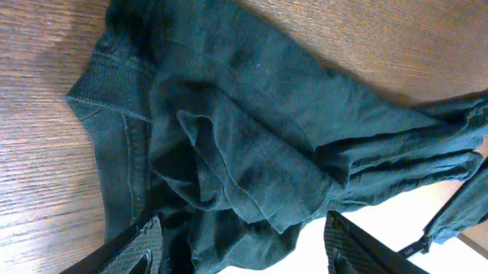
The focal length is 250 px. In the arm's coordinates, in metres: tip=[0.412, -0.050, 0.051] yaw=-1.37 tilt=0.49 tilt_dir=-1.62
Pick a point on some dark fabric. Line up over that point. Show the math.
Dark fabric: at (248, 141)
Going straight down, the gripper lands at: (213, 176)
Offset right in the image ≈ 0.024 m
Offset up in the image ≈ 0.007 m
Image right, in the arm's axes = (cos(yaw), sin(yaw)) = (cos(-1.37), sin(-1.37)) = (0.199, -0.980)
Image up, in the arm's axes = (-sin(yaw), cos(yaw)) = (0.980, 0.199)
Move = offset right × image right + offset up × image up = 0.024 × (0.199, -0.980) + 0.007 × (0.980, 0.199) = (0.012, -0.022) m
New position = tip + move = (0.412, -0.050) + (0.012, -0.022) = (0.424, -0.072) m
Distance to move = √(0.012² + (-0.022)²) = 0.025 m
Already lined up (within 0.02 m)? 0.025 ≥ 0.02, so no
